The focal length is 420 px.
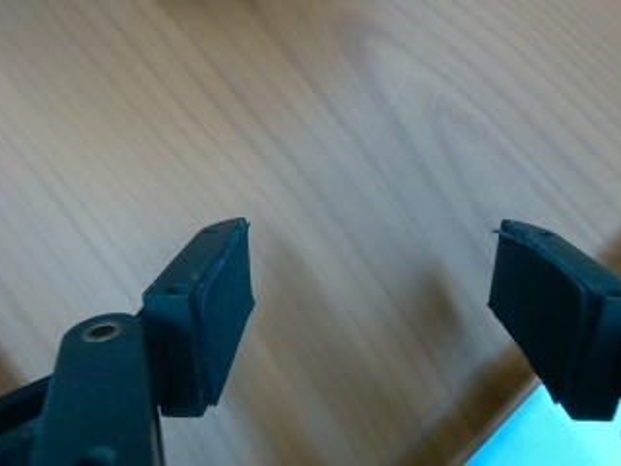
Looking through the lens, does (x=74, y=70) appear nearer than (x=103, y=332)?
No

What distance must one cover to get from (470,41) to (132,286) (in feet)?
0.417

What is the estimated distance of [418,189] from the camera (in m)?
0.124

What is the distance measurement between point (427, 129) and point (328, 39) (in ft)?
0.139

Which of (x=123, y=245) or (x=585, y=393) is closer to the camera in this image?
(x=585, y=393)

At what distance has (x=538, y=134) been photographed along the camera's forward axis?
0.126 metres

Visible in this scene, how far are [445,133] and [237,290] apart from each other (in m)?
0.081

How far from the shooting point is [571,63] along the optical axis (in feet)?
0.429

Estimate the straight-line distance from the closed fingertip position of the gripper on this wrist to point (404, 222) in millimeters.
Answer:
19

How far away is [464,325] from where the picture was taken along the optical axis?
0.382ft

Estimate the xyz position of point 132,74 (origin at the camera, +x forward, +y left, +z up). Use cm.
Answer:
(13.2, 5.4, 4.8)

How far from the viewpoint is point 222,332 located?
0.256ft

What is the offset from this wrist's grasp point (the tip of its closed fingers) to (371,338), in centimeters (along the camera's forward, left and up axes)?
(0.5, -0.2, -2.3)

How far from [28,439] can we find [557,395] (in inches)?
3.32

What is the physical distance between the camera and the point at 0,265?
0.400 feet

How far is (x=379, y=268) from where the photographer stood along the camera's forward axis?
0.393 ft

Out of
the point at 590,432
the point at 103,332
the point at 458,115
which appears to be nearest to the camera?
the point at 103,332

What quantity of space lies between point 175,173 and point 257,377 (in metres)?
0.063

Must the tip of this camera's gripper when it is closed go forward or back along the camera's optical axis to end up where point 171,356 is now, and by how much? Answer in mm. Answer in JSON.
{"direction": "back", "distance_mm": 42}

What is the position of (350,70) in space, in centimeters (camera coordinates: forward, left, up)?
(13.1, -1.3, 5.1)

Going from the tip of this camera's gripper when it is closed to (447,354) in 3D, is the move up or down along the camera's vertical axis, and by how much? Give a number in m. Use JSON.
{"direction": "down", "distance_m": 0.027}

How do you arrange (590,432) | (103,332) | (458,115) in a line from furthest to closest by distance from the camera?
(458,115) → (590,432) → (103,332)

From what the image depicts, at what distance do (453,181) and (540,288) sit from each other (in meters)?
0.054

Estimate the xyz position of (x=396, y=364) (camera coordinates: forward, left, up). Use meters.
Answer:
(0.115, -0.024, -0.036)

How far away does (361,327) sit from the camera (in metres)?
0.117

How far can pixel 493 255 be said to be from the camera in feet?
0.394

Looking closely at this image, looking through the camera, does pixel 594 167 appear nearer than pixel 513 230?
No
